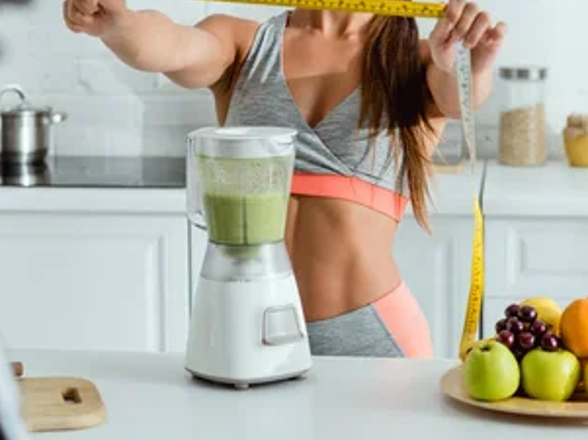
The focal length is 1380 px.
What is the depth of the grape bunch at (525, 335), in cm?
163.0
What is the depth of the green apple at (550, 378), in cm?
159.9
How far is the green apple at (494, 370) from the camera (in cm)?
159.3
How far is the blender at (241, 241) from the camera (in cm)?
168.5
